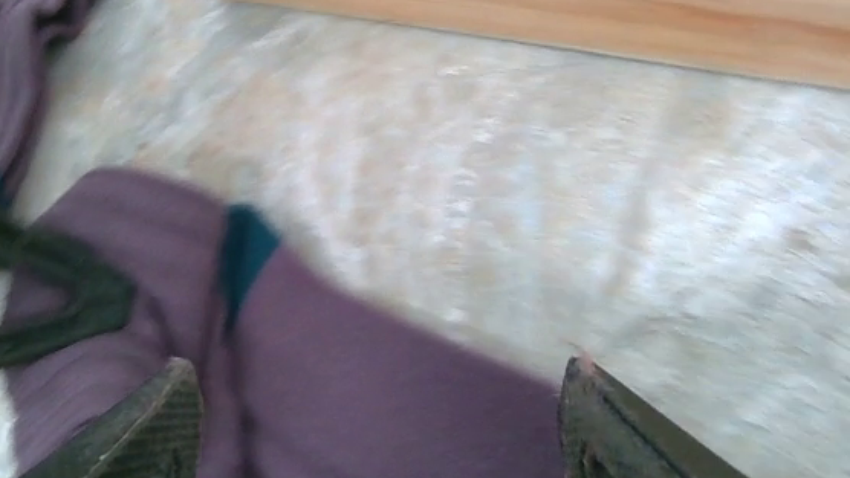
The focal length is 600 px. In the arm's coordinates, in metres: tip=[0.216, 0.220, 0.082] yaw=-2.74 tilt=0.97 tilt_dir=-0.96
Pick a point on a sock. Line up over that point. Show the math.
Sock: at (352, 426)
Going straight down, the gripper lands at: (457, 428)
Error right in the picture: about -0.029 m
Error up in the picture: about 0.001 m
Picture right, in the arm's axes = (cos(yaw), sin(yaw)) = (cos(-2.74), sin(-2.74)) = (-0.920, -0.391)
Picture up, in the arm's axes = (-sin(yaw), cos(yaw)) = (0.391, -0.920)
Move = error right * picture right + error up * picture up = -0.029 * (-0.920, -0.391) + 0.001 * (0.391, -0.920) = (0.027, 0.010) m
New position = tip + move = (0.216, 0.220) + (0.027, 0.010) = (0.243, 0.230) m
Length of the move = sqrt(0.027^2 + 0.010^2) = 0.029 m
Lined up before the move (within 0.02 m)? 0.029 >= 0.02, so no
